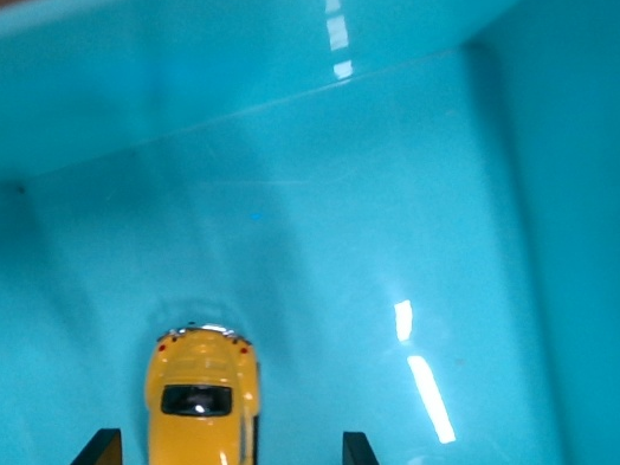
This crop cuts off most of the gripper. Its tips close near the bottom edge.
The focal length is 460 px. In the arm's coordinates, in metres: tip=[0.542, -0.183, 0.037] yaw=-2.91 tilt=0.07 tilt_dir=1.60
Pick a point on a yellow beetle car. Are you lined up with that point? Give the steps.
Yellow beetle car: at (202, 458)
Spot straight below the gripper: (238, 424)
Error right in the picture ~ -0.014 m
Error up in the picture ~ -0.013 m
Picture right, in the arm's axes = (cos(yaw), sin(yaw)) = (cos(-2.91), sin(-2.91)) = (-0.973, -0.230)
Picture up, in the arm's axes = (-sin(yaw), cos(yaw)) = (0.230, -0.973)
Move = error right * picture right + error up * picture up = -0.014 * (-0.973, -0.230) + (-0.013) * (0.230, -0.973) = (0.011, 0.016) m
Goal = tip + move = (0.542, -0.183) + (0.011, 0.016) = (0.553, -0.167) m
Length of the move = sqrt(0.011**2 + 0.016**2) = 0.019 m
Lined up (within 0.02 m)? 0.019 < 0.02, so yes
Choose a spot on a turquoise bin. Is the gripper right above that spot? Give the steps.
Turquoise bin: at (452, 233)
Spot straight below the gripper: (238, 424)
Error right in the picture ~ 0.089 m
Error up in the picture ~ 0.073 m
Picture right, in the arm's axes = (cos(yaw), sin(yaw)) = (cos(-2.91), sin(-2.91)) = (-0.973, -0.230)
Picture up, in the arm's axes = (-sin(yaw), cos(yaw)) = (0.230, -0.973)
Move = error right * picture right + error up * picture up = 0.089 * (-0.973, -0.230) + 0.073 * (0.230, -0.973) = (-0.070, -0.091) m
Goal = tip + move = (0.542, -0.183) + (-0.070, -0.091) = (0.472, -0.274) m
Length of the move = sqrt((-0.070)**2 + (-0.091)**2) = 0.115 m
Lined up (within 0.02 m)? 0.115 >= 0.02, so no
